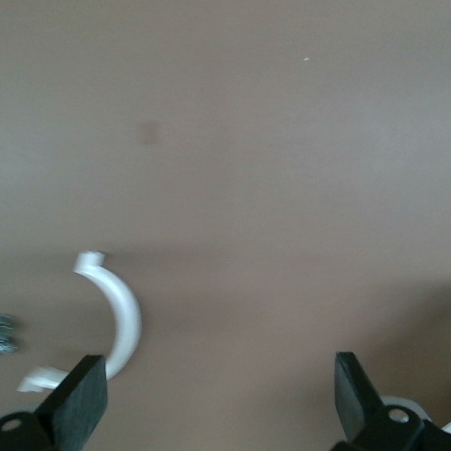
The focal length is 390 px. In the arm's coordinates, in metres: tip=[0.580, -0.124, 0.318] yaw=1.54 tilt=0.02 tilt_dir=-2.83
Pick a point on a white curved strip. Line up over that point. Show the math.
White curved strip: at (42, 378)
Spot straight below the gripper: (240, 245)
Error right in the picture ≈ -0.252 m
Error up in the picture ≈ -0.160 m
Picture right, in the arm's axes = (cos(yaw), sin(yaw)) = (cos(1.54), sin(1.54)) = (0.031, 1.000)
Picture up, in the arm's axes = (-sin(yaw), cos(yaw)) = (-1.000, 0.031)
Move = error right · picture right + error up · picture up = -0.252 · (0.031, 1.000) + (-0.160) · (-1.000, 0.031) = (0.152, -0.257) m
New position = tip + move = (0.580, -0.124) + (0.152, -0.257) = (0.732, -0.381) m
Length of the move = √(0.152² + (-0.257)²) = 0.299 m
Lined up before the move (within 0.02 m)? 0.299 ≥ 0.02, so no
